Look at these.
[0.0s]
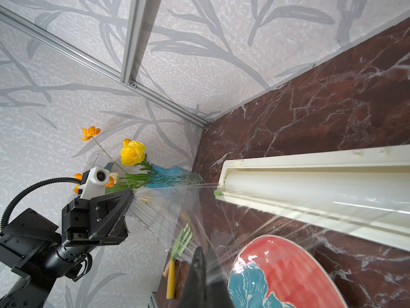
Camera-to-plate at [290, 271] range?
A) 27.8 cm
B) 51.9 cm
A
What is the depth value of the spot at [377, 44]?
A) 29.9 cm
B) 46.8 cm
A
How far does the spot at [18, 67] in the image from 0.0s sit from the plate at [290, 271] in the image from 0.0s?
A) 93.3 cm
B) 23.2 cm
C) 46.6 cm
A
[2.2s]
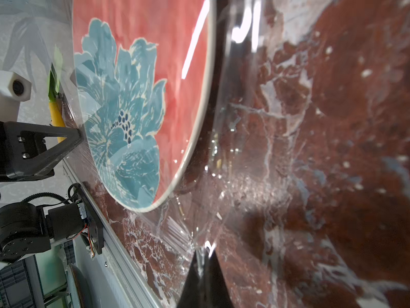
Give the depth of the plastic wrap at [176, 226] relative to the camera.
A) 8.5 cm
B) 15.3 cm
B
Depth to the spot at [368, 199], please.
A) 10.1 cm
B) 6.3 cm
B
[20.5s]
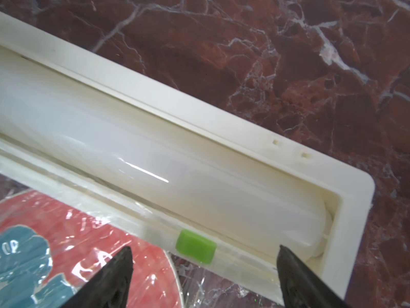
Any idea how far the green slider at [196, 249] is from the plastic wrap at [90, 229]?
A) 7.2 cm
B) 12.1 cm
B
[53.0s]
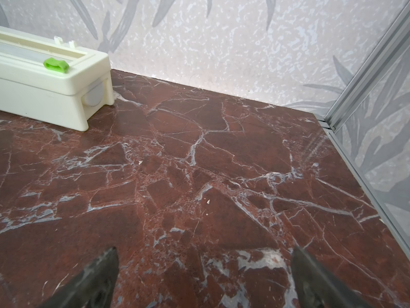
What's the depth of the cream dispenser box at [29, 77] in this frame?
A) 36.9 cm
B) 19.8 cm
B
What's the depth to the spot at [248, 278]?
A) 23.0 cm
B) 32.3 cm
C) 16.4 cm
C
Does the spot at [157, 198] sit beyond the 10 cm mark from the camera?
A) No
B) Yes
B
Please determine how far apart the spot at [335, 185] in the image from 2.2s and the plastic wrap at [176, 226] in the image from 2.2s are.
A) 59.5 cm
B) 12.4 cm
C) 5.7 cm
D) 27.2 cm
B
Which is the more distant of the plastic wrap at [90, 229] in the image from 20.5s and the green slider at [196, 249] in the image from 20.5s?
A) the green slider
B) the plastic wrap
B
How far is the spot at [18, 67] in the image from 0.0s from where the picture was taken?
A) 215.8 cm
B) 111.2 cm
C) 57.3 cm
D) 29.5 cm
C
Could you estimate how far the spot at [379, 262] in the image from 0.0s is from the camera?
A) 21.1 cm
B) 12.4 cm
A
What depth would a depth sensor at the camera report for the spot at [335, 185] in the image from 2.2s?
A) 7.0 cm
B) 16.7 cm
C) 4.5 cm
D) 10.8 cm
A
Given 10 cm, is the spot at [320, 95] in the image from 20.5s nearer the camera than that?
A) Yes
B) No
B
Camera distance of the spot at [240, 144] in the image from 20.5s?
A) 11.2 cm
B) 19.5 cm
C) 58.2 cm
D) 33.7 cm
A
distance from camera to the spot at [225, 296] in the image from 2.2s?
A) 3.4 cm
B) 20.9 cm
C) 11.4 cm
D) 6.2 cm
D
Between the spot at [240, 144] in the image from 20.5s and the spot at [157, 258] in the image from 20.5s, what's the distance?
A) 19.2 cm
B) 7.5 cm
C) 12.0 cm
C
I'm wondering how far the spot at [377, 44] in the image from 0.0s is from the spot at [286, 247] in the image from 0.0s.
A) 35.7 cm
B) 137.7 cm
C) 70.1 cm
A
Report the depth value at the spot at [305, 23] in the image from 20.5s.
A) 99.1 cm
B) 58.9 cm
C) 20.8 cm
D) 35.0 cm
C
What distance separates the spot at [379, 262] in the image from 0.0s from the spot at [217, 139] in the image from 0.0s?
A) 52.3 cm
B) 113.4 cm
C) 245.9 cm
A
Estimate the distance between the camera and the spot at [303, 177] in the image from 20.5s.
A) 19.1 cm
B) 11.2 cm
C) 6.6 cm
B
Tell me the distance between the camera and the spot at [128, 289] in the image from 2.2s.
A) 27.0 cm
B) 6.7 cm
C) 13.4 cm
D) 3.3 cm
A
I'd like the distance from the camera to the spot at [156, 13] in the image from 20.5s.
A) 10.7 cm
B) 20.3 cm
B
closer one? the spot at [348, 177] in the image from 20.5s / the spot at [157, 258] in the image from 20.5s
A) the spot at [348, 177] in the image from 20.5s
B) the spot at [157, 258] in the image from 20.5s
A
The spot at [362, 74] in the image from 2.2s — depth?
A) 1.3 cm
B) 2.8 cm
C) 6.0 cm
C
